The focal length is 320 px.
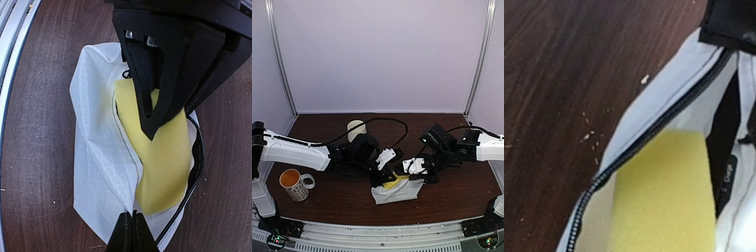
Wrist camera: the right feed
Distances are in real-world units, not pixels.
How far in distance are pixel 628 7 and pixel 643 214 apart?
0.717 feet

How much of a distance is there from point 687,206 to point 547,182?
0.427 ft

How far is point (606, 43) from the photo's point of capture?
0.24 meters

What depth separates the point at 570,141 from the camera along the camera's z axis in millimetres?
210

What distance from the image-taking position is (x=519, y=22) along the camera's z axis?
0.24 m

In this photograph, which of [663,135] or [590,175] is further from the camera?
[590,175]

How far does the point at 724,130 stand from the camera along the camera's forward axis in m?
0.11

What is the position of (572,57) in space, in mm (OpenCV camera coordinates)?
(-43, -52, 237)

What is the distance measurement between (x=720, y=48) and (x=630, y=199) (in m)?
0.07

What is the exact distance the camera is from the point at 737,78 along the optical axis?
11.4 centimetres

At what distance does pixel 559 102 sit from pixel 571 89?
1.4 cm

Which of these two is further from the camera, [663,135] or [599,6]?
[599,6]

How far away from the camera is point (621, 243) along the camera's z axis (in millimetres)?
80

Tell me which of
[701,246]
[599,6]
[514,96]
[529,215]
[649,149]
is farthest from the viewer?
[599,6]

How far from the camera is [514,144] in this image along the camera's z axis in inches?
8.02

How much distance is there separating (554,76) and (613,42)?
0.178ft

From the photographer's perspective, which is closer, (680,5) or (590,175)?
(590,175)

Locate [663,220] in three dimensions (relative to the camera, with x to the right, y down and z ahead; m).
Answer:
(0.009, 0.025, 0.084)

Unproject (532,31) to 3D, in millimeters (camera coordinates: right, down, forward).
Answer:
(-78, -74, 242)

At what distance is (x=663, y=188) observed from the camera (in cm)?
9.1

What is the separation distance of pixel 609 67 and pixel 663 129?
0.466ft

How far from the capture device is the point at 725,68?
113 millimetres

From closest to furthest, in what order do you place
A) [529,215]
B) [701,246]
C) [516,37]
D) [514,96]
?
[701,246], [529,215], [514,96], [516,37]
